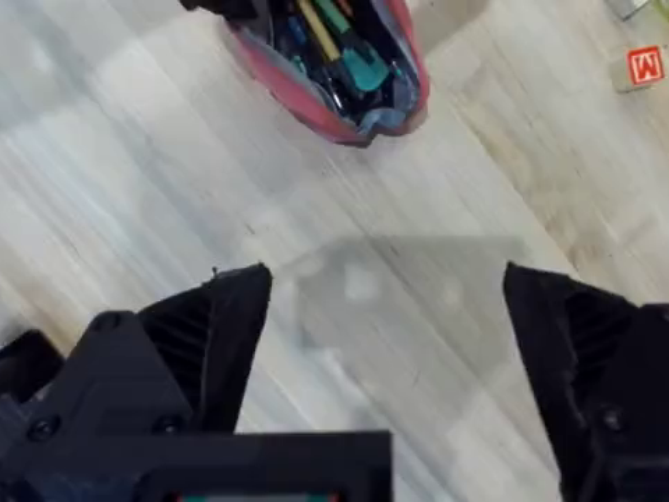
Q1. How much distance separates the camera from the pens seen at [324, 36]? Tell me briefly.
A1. Roughly 41.8 cm from the viewpoint.

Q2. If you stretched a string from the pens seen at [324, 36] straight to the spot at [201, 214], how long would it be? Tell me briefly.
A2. Roughly 18.5 cm.

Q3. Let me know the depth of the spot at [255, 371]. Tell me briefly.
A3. About 47.2 cm from the camera.

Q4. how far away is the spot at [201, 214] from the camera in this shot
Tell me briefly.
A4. The camera is 46.3 cm from the spot at [201, 214].

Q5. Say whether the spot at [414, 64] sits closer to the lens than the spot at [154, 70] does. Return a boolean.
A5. True

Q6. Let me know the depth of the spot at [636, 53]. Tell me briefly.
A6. About 41.5 cm.

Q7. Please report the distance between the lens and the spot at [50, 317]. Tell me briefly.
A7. About 47.3 cm from the camera.

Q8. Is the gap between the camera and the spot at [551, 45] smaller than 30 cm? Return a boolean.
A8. False

